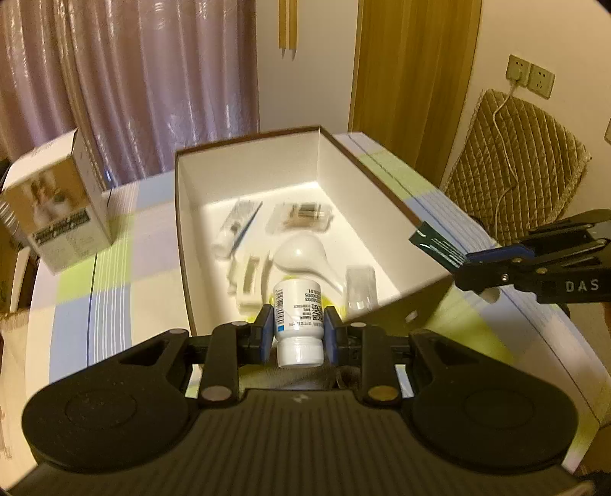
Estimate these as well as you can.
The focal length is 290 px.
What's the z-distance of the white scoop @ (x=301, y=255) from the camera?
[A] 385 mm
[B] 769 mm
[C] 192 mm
[A]

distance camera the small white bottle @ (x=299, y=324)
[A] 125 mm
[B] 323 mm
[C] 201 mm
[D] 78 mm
[A]

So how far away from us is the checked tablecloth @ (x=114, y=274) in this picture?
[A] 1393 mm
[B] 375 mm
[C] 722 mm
[B]

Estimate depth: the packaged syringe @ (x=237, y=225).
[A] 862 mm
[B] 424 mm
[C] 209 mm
[B]

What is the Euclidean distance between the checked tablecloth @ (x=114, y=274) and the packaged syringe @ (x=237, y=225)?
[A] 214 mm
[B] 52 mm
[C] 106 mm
[A]

